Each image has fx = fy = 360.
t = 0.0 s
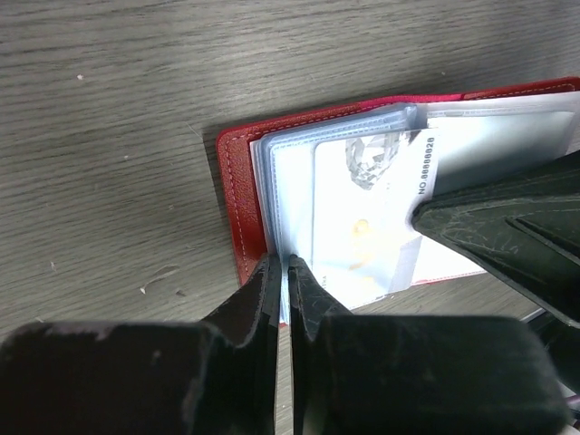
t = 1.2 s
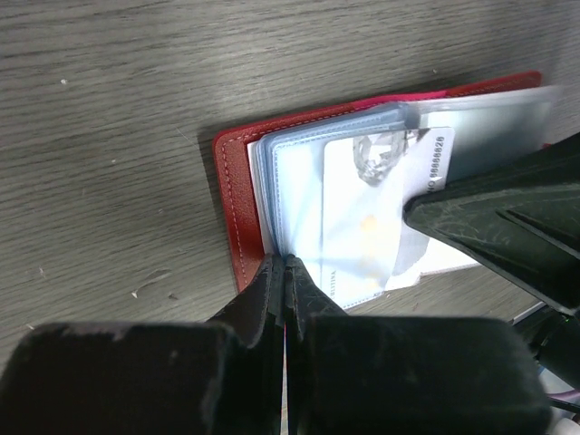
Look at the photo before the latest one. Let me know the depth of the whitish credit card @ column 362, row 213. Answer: ~5.9 inches.
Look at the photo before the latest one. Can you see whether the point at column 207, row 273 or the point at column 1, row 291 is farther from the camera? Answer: The point at column 207, row 273.
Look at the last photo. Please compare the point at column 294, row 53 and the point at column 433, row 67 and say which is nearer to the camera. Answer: The point at column 294, row 53.
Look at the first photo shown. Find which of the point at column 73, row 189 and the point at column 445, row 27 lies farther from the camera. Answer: The point at column 445, row 27.
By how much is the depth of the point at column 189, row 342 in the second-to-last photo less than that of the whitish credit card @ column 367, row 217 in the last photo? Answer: 4.7 inches.
